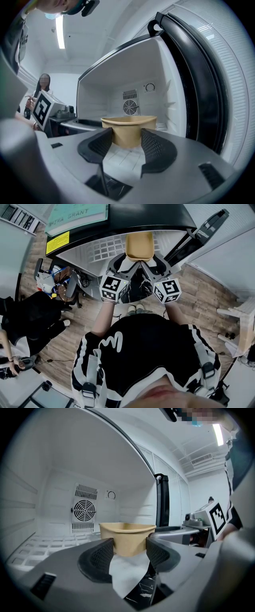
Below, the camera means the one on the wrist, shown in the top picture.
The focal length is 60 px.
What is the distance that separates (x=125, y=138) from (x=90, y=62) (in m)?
3.416

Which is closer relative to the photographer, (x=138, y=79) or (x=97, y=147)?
(x=97, y=147)

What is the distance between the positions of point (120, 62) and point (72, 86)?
2.688 meters

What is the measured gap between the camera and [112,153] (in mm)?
263

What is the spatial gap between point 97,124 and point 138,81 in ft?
0.913

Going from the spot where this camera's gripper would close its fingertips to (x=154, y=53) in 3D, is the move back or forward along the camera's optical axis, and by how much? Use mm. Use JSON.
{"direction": "forward", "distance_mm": 25}

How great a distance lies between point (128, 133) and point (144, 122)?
1.27 inches

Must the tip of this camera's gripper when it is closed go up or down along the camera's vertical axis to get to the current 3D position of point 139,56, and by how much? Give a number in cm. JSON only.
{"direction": "up", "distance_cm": 18.2}

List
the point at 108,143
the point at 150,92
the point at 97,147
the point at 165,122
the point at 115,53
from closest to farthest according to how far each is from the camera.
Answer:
the point at 97,147, the point at 108,143, the point at 115,53, the point at 165,122, the point at 150,92

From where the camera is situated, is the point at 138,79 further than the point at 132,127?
Yes

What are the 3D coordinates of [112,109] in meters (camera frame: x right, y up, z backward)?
(-0.108, -0.065, -0.407)

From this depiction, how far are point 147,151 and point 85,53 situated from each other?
3410 mm

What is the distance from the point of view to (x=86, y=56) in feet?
6.924

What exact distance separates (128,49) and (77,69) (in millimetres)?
3060

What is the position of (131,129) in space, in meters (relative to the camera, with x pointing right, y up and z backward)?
(0.006, -0.045, -0.090)

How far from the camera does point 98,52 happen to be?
2059mm

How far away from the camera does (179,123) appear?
0.236 feet

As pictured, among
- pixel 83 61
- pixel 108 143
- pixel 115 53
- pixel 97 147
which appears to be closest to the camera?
pixel 97 147

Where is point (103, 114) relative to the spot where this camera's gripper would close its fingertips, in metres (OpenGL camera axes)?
(-0.153, -0.039, -0.274)

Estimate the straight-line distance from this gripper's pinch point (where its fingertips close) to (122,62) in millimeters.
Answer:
189

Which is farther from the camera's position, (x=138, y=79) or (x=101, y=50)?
(x=101, y=50)

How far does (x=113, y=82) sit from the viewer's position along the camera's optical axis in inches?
12.20

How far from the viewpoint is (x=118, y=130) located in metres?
0.093

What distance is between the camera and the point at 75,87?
1870mm

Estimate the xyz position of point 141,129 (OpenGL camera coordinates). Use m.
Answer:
(0.023, -0.048, -0.092)

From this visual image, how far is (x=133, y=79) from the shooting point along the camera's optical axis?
0.295 meters

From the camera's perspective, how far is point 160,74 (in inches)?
7.50
